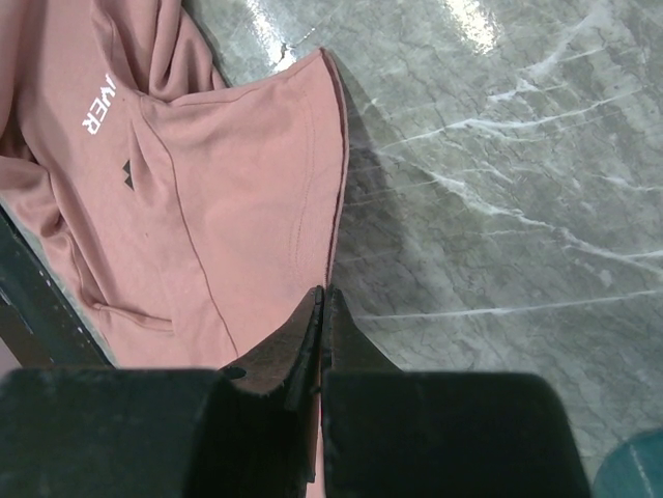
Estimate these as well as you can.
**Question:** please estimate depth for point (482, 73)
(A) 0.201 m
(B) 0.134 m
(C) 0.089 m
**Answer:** (A) 0.201 m

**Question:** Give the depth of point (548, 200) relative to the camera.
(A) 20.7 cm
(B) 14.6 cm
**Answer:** (A) 20.7 cm

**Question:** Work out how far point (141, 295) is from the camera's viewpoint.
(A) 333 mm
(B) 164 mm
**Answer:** (A) 333 mm

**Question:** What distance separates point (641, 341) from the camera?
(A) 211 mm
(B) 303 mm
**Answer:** (A) 211 mm

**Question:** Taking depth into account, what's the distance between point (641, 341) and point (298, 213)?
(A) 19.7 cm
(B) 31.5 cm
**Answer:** (A) 19.7 cm

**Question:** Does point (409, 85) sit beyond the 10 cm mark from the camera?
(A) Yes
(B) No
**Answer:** (A) Yes

